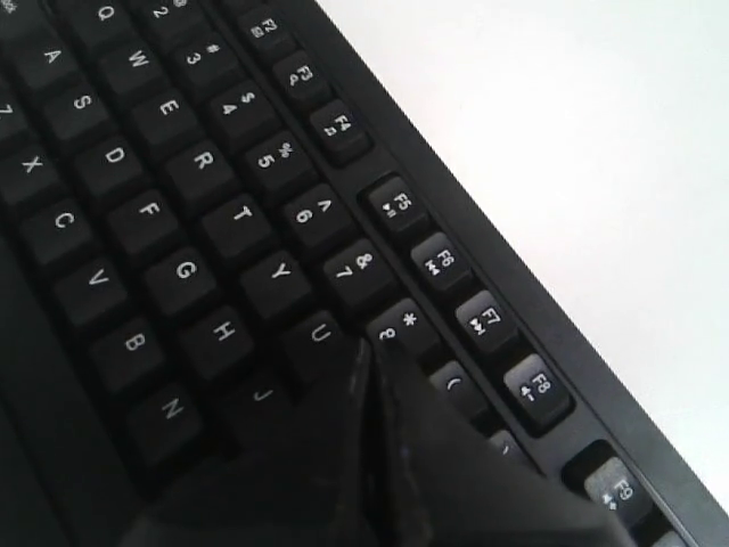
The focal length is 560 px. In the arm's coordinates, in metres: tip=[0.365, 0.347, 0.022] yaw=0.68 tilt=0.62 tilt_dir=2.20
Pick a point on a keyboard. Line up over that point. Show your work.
Keyboard: pixel (171, 171)
Going straight down, the gripper lands at: (366, 407)
Offset right in the image ≈ -0.053 m
Offset up in the image ≈ 0.061 m
Image right, in the arm's axes = (cos(yaw), sin(yaw)) = (cos(0.68), sin(0.68)) = (0.778, 0.629)
Image up, in the arm's axes = (-sin(yaw), cos(yaw)) = (-0.629, 0.778)
Move = offset right × image right + offset up × image up = -0.053 × (0.778, 0.629) + 0.061 × (-0.629, 0.778) = (-0.080, 0.014) m
Goal = tip + move = (0.365, 0.347) + (-0.080, 0.014) = (0.285, 0.361) m
Length of the move = √((-0.080)² + 0.014²) = 0.081 m
Lined up to begin with (within 0.02 m)? 0.081 ≥ 0.02, so no
